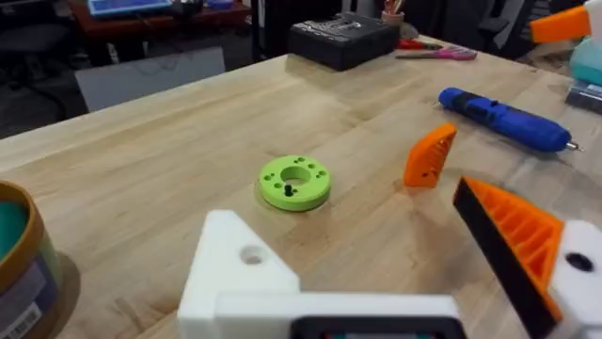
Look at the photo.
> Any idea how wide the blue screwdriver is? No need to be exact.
46 mm
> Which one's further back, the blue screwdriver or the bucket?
the blue screwdriver
